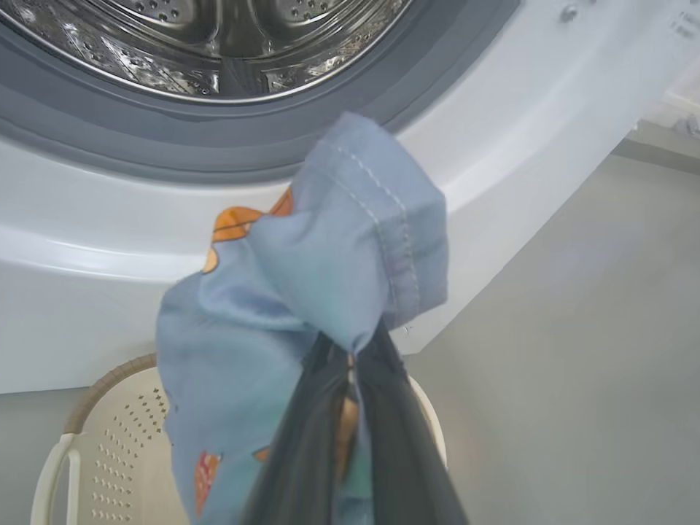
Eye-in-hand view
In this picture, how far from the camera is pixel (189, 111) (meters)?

0.234

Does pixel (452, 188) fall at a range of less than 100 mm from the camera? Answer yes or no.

no

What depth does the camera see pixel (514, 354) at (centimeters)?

58.5

